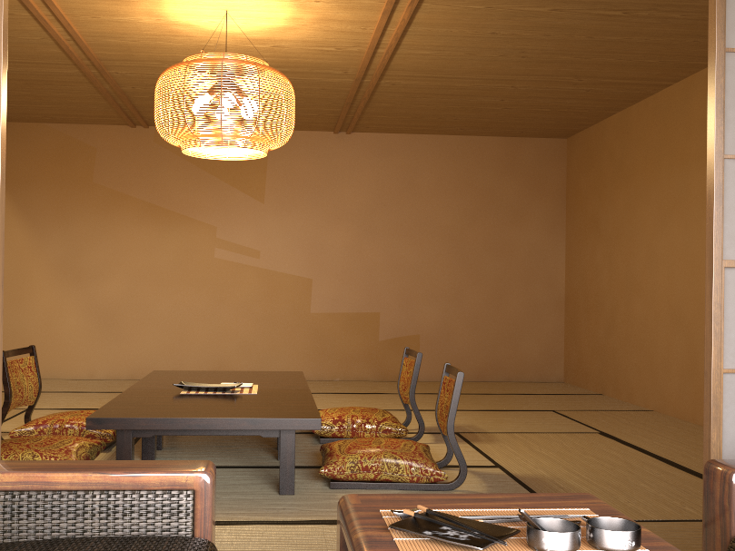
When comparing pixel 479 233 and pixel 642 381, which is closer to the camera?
pixel 642 381

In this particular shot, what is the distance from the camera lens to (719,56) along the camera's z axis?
7.39ft

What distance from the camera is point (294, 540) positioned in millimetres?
2897

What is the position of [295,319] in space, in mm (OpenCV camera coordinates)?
(-717, 435, 8011)

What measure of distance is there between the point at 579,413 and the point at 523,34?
285cm

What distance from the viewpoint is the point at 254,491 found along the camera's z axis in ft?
11.8

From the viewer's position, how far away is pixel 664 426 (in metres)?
5.66

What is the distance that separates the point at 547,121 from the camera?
7.54 metres

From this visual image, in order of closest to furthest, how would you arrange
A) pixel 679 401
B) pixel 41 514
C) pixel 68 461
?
pixel 41 514 → pixel 68 461 → pixel 679 401

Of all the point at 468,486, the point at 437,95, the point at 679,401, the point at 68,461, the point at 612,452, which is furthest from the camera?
the point at 437,95

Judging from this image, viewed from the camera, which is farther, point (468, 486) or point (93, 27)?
point (93, 27)

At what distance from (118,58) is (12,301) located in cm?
326

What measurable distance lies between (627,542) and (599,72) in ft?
16.8

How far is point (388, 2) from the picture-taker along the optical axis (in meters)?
4.40

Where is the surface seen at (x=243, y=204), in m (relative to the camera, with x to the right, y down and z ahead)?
(-1.24, -0.70, 7.97)

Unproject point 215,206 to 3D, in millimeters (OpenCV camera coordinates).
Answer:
(-1505, -684, 7939)

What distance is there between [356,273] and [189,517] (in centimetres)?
646

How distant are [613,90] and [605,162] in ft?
3.72

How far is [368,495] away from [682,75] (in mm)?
5258

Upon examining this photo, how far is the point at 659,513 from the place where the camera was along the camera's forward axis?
3.39m

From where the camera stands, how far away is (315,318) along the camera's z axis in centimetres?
803

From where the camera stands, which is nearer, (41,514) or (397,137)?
(41,514)

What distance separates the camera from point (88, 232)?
7.78m
